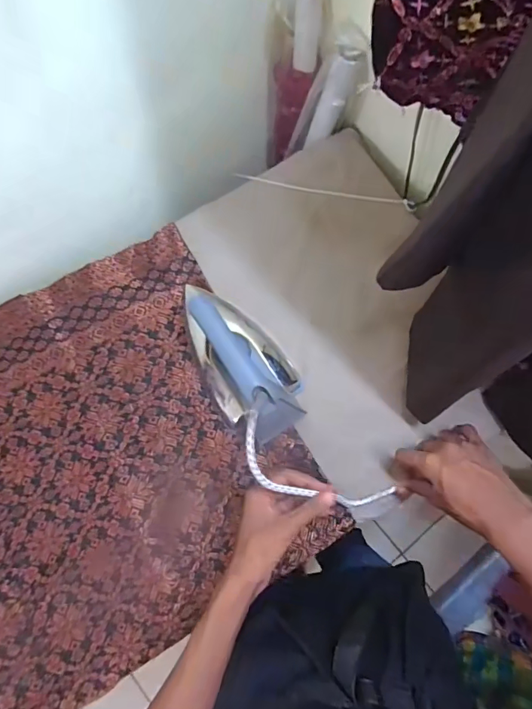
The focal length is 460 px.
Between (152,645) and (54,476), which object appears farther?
(54,476)

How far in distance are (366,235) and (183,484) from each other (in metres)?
0.41

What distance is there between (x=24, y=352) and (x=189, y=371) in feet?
0.76

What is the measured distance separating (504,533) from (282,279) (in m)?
0.41

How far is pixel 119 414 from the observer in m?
0.61

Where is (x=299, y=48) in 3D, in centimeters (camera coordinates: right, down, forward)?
(4.4, -39.9, 60.0)

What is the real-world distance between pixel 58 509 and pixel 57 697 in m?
0.21

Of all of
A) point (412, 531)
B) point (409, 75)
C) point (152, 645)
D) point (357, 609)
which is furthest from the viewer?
point (412, 531)

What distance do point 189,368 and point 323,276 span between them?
0.730 ft

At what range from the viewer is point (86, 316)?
645mm

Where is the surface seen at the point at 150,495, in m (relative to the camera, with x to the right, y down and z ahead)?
(-0.144, 0.178, 0.582)

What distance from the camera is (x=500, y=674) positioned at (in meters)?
0.62

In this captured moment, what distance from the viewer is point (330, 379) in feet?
1.97

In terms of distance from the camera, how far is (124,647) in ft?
1.76

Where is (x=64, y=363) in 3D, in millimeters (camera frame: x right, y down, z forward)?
(-272, 12, 637)

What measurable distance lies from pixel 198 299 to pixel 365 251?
23.9 centimetres

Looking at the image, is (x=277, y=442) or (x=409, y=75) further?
(x=277, y=442)

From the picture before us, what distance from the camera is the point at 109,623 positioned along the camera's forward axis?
0.55 meters

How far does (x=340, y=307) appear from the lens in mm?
622

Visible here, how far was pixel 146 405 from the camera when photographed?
61.0 cm

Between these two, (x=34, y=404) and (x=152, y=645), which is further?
(x=34, y=404)

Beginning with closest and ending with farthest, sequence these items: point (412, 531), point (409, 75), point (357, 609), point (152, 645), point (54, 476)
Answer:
point (409, 75) → point (357, 609) → point (152, 645) → point (54, 476) → point (412, 531)

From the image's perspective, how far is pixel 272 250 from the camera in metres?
0.65
